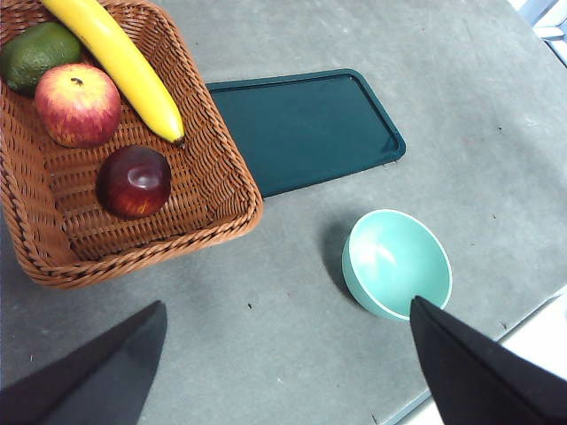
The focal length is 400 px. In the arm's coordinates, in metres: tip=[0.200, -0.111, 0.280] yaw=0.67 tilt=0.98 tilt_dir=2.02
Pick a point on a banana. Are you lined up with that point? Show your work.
Banana: at (120, 62)
Going straight down, the gripper lands at: (195, 417)
Gap right in the picture ≈ -0.120 m
Gap up in the picture ≈ 0.296 m
Picture right, in the arm's axes = (cos(yaw), sin(yaw)) = (cos(0.67), sin(0.67)) = (0.784, 0.621)
Picture up, in the arm's axes = (-sin(yaw), cos(yaw)) = (-0.621, 0.784)
Move = gap right * picture right + gap up * picture up = -0.120 * (0.784, 0.621) + 0.296 * (-0.621, 0.784) = (-0.278, 0.158) m
New position = tip + move = (0.200, -0.111) + (-0.278, 0.158) = (-0.078, 0.047) m
Length of the move = sqrt((-0.278)^2 + 0.158^2) = 0.320 m
Lined up (within 0.02 m)? 0.320 >= 0.02, so no
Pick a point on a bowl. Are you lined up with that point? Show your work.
Bowl: at (398, 263)
Going straight down, the gripper lands at: (195, 417)
Gap right in the picture ≈ 0.210 m
Gap up in the picture ≈ 0.167 m
Picture right, in the arm's axes = (cos(yaw), sin(yaw)) = (cos(0.67), sin(0.67)) = (0.784, 0.621)
Picture up, in the arm's axes = (-sin(yaw), cos(yaw)) = (-0.621, 0.784)
Move = gap right * picture right + gap up * picture up = 0.210 * (0.784, 0.621) + 0.167 * (-0.621, 0.784) = (0.061, 0.261) m
New position = tip + move = (0.200, -0.111) + (0.061, 0.261) = (0.261, 0.150) m
Length of the move = sqrt(0.061^2 + 0.261^2) = 0.268 m
Lined up (within 0.02 m)? 0.268 >= 0.02, so no
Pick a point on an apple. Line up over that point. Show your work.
Apple: at (79, 103)
Going straight down, the gripper lands at: (195, 417)
Gap right in the picture ≈ -0.135 m
Gap up in the picture ≈ 0.222 m
Picture right, in the arm's axes = (cos(yaw), sin(yaw)) = (cos(0.67), sin(0.67)) = (0.784, 0.621)
Picture up, in the arm's axes = (-sin(yaw), cos(yaw)) = (-0.621, 0.784)
Move = gap right * picture right + gap up * picture up = -0.135 * (0.784, 0.621) + 0.222 * (-0.621, 0.784) = (-0.244, 0.090) m
New position = tip + move = (0.200, -0.111) + (-0.244, 0.090) = (-0.044, -0.021) m
Length of the move = sqrt((-0.244)^2 + 0.090^2) = 0.260 m
Lined up before the move (within 0.02 m)? 0.260 >= 0.02, so no
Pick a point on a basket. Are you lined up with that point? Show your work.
Basket: at (226, 213)
Going straight down, the gripper lands at: (195, 417)
Gap right in the picture ≈ 0.002 m
Gap up in the picture ≈ 0.172 m
Picture right, in the arm's axes = (cos(yaw), sin(yaw)) = (cos(0.67), sin(0.67)) = (0.784, 0.621)
Picture up, in the arm's axes = (-sin(yaw), cos(yaw)) = (-0.621, 0.784)
Move = gap right * picture right + gap up * picture up = 0.002 * (0.784, 0.621) + 0.172 * (-0.621, 0.784) = (-0.105, 0.136) m
New position = tip + move = (0.200, -0.111) + (-0.105, 0.136) = (0.095, 0.025) m
Length of the move = sqrt((-0.105)^2 + 0.136^2) = 0.172 m
Lined up (within 0.02 m)? 0.172 >= 0.02, so no
